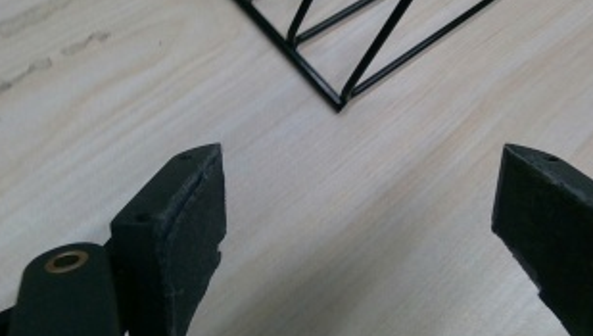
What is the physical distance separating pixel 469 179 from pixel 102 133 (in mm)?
136

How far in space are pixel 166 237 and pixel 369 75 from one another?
0.123 meters

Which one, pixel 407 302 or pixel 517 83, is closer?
pixel 407 302

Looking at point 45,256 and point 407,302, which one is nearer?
point 45,256

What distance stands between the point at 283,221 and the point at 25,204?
85mm

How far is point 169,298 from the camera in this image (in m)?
0.071

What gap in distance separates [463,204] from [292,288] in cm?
6.9

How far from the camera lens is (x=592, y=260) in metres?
0.067

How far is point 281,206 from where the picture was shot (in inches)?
5.79

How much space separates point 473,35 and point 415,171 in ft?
0.246

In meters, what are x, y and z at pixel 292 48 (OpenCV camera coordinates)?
(-0.001, -0.049, 0.168)

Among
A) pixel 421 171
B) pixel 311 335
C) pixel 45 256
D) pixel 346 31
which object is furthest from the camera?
pixel 346 31

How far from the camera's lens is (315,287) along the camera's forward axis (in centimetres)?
13.8

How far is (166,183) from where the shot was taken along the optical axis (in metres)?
0.079

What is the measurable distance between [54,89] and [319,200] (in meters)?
0.107

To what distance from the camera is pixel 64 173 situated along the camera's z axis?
0.487 ft

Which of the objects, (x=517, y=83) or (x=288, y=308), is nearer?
(x=288, y=308)

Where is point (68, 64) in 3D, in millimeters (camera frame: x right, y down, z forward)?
(-88, -40, 164)

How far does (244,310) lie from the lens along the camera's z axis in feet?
0.442

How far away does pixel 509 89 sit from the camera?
170mm

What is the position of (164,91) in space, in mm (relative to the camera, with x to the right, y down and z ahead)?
(-50, -30, 162)

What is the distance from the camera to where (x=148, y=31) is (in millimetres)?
171

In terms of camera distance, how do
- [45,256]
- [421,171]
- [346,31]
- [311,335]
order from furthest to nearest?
[346,31] → [421,171] → [311,335] → [45,256]
